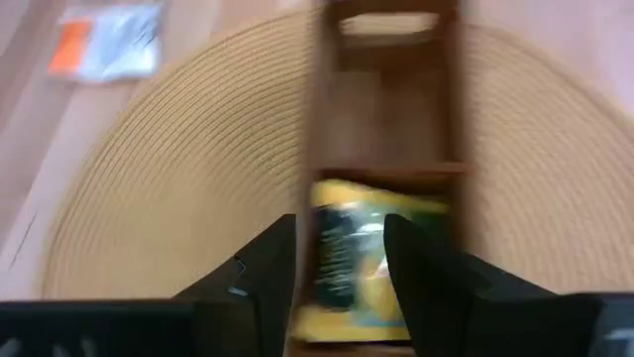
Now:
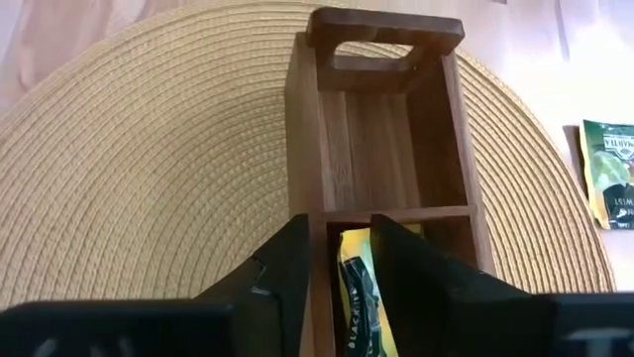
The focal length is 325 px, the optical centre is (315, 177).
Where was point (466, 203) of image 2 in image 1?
moved
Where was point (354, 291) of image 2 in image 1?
moved
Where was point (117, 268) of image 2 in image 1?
hidden
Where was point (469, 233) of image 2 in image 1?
moved
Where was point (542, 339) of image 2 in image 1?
on the gripper
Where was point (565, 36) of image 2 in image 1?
out of view
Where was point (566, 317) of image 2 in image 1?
on the gripper
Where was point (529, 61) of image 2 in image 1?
out of view
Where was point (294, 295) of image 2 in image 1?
on the gripper
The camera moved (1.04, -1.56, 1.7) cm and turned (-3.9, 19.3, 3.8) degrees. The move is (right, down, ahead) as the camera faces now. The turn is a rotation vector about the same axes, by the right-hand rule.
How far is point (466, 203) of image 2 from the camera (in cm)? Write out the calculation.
Match in image 1: it moved, so can't triangulate
Depth by eye: about 13.7 cm
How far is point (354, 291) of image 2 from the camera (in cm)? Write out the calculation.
Match in image 1: it moved, so can't triangulate
Depth by eye: about 11.1 cm
